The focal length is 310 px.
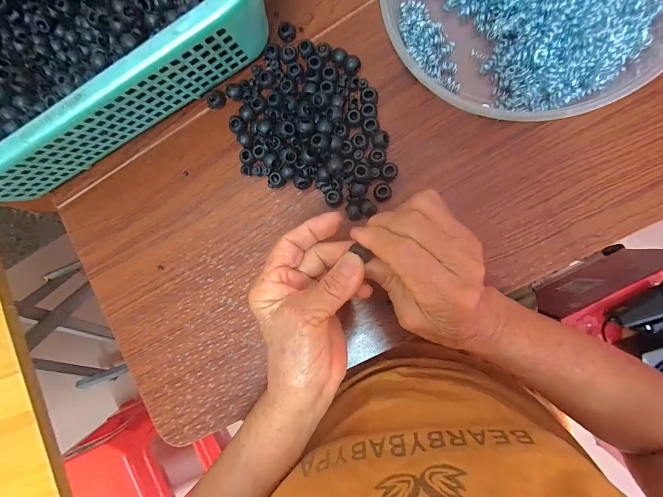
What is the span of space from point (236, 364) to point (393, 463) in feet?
0.537

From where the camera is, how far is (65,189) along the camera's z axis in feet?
1.076

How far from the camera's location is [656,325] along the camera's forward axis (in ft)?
1.198

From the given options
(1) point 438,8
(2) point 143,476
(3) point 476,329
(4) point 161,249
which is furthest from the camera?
(2) point 143,476

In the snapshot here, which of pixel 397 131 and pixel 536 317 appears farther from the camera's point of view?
pixel 397 131

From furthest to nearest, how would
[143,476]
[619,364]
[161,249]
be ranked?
1. [143,476]
2. [161,249]
3. [619,364]

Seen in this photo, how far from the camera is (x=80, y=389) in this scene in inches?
31.87

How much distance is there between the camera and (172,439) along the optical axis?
0.312m

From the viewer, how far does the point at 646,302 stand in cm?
36.9

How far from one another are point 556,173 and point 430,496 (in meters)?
0.258

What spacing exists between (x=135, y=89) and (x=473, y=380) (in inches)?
15.14

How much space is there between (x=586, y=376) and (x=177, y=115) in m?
0.412

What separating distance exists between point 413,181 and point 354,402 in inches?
8.08

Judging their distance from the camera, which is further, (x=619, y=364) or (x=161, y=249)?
(x=161, y=249)

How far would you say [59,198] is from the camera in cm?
33.2

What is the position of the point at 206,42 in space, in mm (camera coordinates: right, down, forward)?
(-94, -155, 230)

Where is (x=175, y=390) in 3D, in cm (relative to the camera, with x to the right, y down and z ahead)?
(-15.6, 14.2, 30.8)

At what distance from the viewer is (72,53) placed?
29.4cm

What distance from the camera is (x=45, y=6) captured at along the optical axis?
300mm

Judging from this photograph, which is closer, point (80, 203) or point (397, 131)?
point (397, 131)

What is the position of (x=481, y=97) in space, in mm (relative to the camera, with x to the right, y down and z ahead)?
(128, -130, 262)

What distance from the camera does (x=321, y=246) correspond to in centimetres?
23.0

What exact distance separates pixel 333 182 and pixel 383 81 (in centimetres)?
10.2
